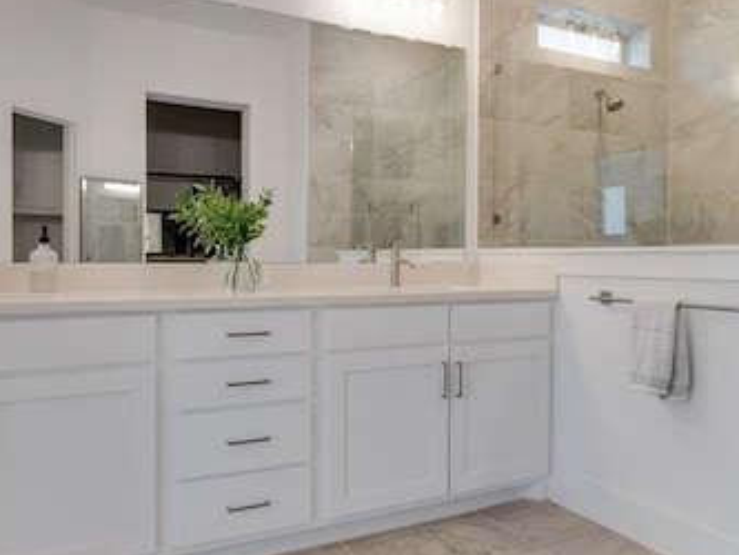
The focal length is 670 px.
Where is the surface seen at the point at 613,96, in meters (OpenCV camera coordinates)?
(1.16, -0.86, 3.09)

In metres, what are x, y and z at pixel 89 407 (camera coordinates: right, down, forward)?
(-0.75, 0.35, 1.85)

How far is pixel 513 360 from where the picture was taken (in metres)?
2.49

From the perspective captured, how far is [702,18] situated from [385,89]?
4.88 feet

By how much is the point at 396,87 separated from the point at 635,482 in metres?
1.81

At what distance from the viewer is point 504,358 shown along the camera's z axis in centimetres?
247

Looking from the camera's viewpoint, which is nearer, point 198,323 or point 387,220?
point 198,323

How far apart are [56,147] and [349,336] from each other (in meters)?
1.14

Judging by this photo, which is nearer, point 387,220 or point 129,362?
point 129,362

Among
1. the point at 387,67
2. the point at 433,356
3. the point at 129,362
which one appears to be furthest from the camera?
the point at 387,67

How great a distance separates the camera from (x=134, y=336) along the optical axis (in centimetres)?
190

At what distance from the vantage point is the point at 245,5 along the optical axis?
8.27 ft

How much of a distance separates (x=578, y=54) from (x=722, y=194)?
924 millimetres

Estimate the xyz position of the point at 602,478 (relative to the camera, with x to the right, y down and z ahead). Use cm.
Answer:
(84, 72, 236)

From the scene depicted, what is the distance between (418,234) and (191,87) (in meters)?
1.09

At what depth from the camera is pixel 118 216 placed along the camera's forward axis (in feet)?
7.60

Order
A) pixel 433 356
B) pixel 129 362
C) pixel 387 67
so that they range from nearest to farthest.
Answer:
1. pixel 129 362
2. pixel 433 356
3. pixel 387 67

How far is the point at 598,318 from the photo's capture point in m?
2.38

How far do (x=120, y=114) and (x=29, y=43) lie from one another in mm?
338

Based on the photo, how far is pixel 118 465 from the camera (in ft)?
6.18

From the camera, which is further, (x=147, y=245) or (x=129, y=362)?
(x=147, y=245)

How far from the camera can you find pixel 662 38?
3.06 meters

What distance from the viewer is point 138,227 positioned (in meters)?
2.35
